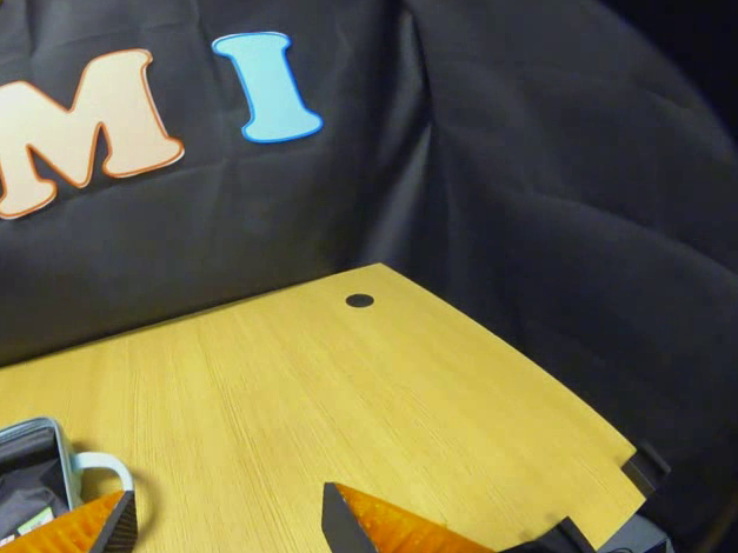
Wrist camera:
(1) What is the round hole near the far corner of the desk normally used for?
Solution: Passing cables through
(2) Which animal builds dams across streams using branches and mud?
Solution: The beaver
(3) Check the photo: how much farther is the spot at pixel (303, 365) than the spot near (294, 432) (inches)?
Solution: Just about 5.3 inches.
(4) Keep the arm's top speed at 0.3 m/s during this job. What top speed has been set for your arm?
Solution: 0.3 m/s
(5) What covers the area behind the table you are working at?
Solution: Black fabric
(6) How much is the distance from the spot at pixel (232, 535) to the spot at pixel (111, 324) (inches)?
Solution: About 21.8 inches apart.
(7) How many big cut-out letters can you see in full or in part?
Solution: Two
